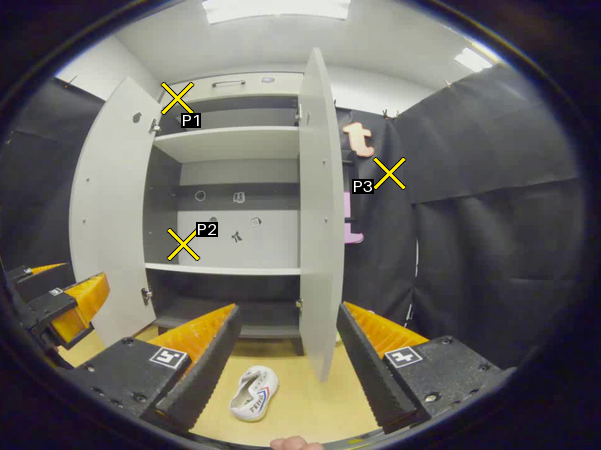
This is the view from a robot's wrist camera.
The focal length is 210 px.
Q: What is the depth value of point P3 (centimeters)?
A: 111.8 centimetres.
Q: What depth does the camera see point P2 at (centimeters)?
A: 72.3 centimetres.
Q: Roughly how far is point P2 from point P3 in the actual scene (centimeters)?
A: 119.4 centimetres.
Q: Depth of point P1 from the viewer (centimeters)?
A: 46.1 centimetres.
